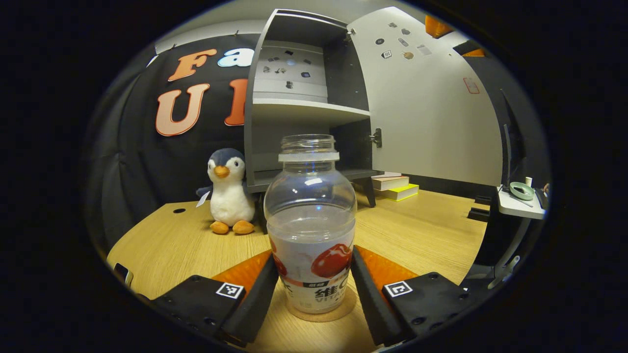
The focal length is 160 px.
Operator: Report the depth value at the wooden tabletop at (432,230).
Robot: Around 29 centimetres.
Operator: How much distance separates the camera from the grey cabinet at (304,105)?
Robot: Close to 33 centimetres.
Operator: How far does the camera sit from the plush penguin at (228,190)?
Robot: 35 centimetres.
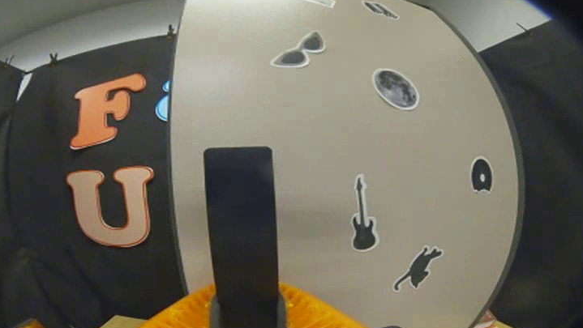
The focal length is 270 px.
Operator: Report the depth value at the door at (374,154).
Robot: Around 18 centimetres.
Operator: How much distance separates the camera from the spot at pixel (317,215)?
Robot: Close to 16 centimetres.
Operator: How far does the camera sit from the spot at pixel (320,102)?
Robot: 18 centimetres.
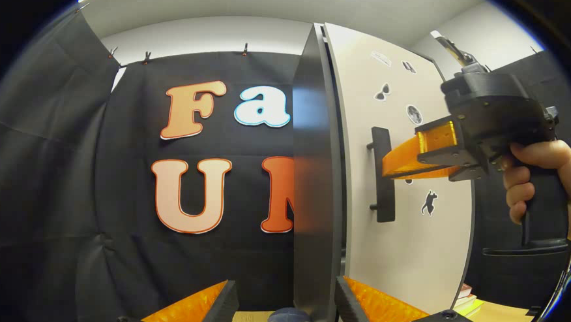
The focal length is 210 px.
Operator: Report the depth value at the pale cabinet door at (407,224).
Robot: Around 31 centimetres.
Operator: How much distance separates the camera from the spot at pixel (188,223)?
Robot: Close to 69 centimetres.
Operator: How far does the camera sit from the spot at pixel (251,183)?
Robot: 75 centimetres.
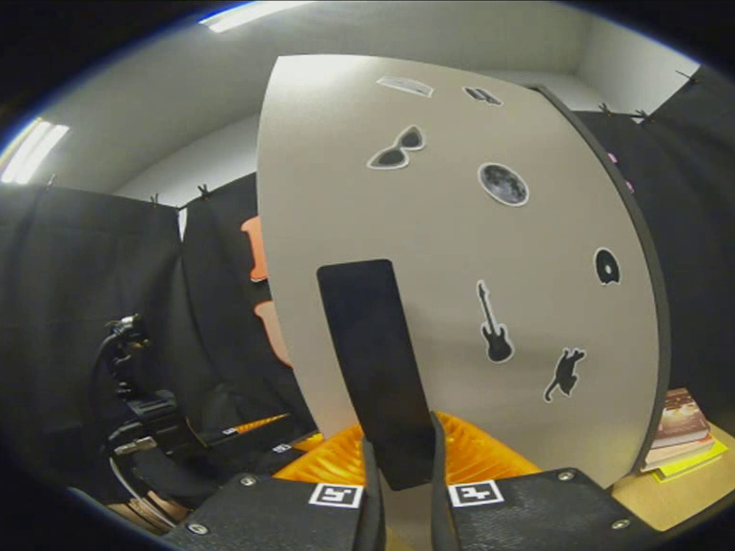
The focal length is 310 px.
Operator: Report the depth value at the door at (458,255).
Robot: Around 16 centimetres.
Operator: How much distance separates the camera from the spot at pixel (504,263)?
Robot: Close to 16 centimetres.
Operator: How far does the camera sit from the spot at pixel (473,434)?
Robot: 10 centimetres.
